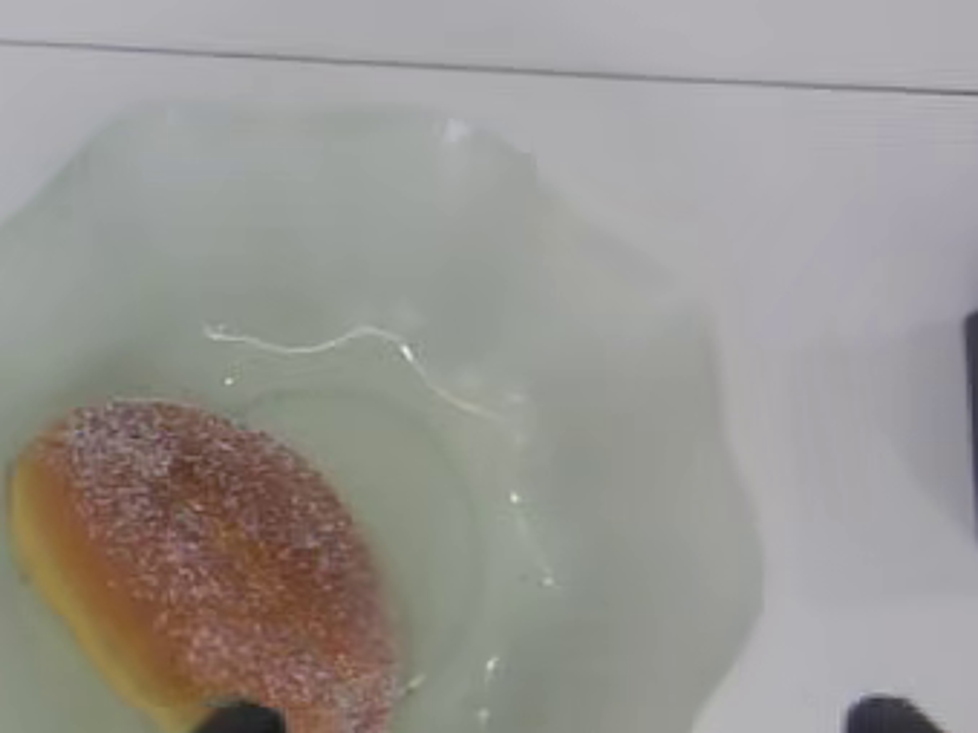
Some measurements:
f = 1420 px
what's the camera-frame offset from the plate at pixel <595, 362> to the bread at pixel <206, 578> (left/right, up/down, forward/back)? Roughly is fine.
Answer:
left: 3 inches, down: 2 inches, back: 2 inches
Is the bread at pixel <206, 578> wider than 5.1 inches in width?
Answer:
no
